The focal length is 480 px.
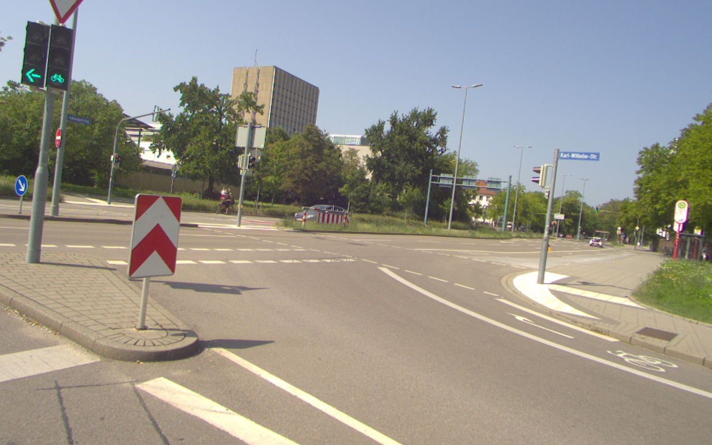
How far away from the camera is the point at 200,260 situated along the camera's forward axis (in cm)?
944

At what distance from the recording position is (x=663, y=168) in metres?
57.7

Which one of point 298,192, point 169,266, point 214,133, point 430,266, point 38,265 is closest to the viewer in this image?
point 169,266

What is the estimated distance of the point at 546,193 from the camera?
13.1m

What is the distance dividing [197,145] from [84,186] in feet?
34.3

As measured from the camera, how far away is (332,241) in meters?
18.6

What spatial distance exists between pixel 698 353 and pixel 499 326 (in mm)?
3006

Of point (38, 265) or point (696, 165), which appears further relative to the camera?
point (696, 165)

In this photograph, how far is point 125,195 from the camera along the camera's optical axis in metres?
36.1

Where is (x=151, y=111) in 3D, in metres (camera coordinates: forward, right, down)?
(26.57, -11.81, -6.16)

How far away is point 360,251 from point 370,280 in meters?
5.28

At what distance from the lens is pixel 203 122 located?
45638 millimetres

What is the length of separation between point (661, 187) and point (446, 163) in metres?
31.1

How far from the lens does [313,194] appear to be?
6473 centimetres

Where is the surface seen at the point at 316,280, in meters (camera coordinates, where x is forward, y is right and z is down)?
(9.31, -0.79, 1.09)

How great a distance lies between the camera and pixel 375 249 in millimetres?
16863

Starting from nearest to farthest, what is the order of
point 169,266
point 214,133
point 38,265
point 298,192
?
point 169,266 < point 38,265 < point 214,133 < point 298,192

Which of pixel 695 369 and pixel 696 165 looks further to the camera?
pixel 696 165

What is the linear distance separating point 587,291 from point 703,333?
3.41 m

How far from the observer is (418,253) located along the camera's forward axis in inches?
680

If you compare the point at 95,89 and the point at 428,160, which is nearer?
the point at 95,89

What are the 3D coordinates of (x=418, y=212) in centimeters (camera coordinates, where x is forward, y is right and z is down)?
(8054, 1024, -170)

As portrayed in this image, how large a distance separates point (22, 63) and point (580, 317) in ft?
33.5
